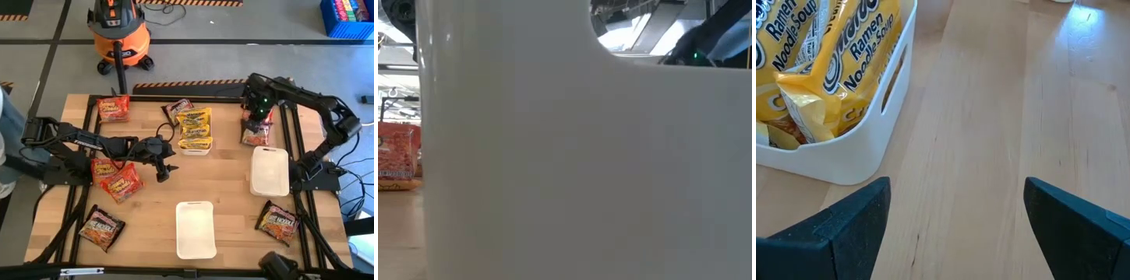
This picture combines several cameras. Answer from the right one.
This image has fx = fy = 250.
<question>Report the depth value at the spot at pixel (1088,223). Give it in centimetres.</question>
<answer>7 centimetres.</answer>
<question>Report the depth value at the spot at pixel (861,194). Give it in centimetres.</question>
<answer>8 centimetres.</answer>
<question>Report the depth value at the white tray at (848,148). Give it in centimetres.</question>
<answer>14 centimetres.</answer>
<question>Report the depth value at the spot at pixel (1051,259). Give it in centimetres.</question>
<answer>9 centimetres.</answer>
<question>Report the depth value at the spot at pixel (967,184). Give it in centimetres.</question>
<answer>20 centimetres.</answer>
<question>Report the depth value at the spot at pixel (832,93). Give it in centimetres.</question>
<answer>12 centimetres.</answer>
